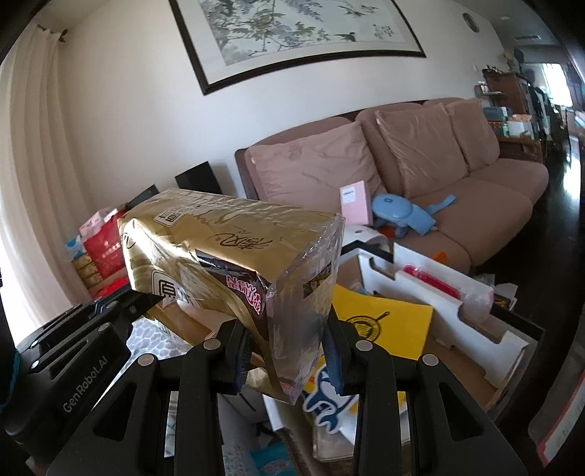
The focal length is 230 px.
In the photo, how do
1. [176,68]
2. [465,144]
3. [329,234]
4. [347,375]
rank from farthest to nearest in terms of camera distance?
[465,144] > [176,68] > [329,234] > [347,375]

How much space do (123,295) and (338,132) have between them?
105.9 centimetres

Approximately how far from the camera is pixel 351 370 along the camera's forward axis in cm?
6.3

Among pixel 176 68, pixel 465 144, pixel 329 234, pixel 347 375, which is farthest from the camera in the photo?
pixel 465 144

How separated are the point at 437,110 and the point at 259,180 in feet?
3.783

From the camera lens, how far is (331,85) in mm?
1074

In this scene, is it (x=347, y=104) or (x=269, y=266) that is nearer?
(x=269, y=266)

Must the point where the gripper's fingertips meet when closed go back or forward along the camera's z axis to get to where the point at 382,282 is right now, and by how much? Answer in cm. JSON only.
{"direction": "forward", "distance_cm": 13.5}

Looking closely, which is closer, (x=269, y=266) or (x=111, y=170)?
(x=269, y=266)

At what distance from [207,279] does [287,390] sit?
0.212 feet

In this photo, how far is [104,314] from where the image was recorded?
0.082m

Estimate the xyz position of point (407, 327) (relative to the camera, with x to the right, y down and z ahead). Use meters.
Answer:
(0.112, 0.078, 0.175)

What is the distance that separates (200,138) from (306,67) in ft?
2.422

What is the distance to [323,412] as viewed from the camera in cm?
12.6

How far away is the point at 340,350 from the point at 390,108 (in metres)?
1.349

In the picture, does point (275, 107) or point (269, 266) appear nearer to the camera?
point (269, 266)

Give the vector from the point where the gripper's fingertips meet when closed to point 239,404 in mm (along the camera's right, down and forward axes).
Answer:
(-53, 147, 73)

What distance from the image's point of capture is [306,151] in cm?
93.0

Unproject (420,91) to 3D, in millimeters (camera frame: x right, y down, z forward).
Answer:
(983, -1101, 1155)

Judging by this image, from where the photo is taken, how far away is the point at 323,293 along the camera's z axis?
0.091m

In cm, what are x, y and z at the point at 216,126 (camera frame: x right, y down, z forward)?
(-36.8, -61.2, 104.5)

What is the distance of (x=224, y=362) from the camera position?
6.8 centimetres

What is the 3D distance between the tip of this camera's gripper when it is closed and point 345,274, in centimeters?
19.3

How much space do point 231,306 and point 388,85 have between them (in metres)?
1.636

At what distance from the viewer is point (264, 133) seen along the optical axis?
1107mm

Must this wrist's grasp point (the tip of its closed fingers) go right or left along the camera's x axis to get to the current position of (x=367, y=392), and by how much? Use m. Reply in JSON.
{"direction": "right", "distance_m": 0.021}

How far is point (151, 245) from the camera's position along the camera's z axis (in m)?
0.093
